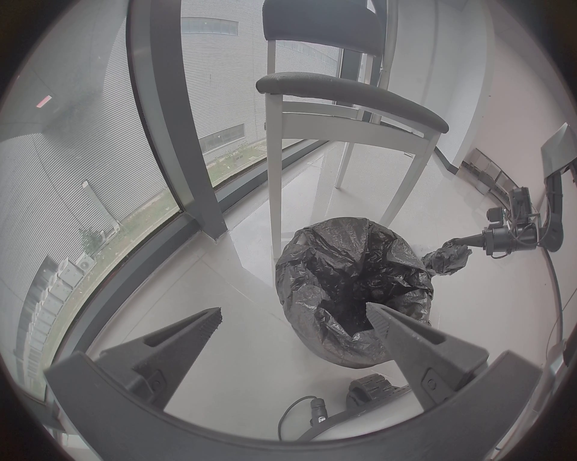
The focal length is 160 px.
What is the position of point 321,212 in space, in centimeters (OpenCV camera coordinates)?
(13.5, -7.7, 62.4)

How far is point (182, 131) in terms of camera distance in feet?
0.861

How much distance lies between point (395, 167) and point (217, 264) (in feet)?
4.459

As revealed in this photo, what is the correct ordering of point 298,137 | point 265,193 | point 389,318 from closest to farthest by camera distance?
point 389,318
point 298,137
point 265,193

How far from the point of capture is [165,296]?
382mm

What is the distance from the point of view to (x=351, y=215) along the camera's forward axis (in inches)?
24.69

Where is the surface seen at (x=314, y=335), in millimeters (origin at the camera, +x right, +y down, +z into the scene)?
(29, 118, 154)

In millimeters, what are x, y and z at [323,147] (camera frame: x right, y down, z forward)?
(264, -625, 1064)

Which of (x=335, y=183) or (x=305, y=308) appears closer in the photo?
(x=305, y=308)

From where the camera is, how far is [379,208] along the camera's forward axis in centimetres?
67.7

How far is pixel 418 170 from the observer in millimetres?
285

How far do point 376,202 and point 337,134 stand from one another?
1.916 ft

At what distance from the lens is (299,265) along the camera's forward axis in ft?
0.689

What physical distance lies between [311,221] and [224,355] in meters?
0.512

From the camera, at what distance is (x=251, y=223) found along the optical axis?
0.573 metres

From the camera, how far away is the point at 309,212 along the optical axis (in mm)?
616

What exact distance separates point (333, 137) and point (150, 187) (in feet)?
1.753

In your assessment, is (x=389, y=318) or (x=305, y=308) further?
(x=305, y=308)

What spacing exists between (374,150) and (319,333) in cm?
150.9

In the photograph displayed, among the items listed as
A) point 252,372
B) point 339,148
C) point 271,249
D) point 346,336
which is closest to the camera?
point 346,336

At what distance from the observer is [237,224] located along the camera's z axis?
57.5cm

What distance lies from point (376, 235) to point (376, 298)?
0.436ft

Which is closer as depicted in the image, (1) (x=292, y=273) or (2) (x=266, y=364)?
(1) (x=292, y=273)
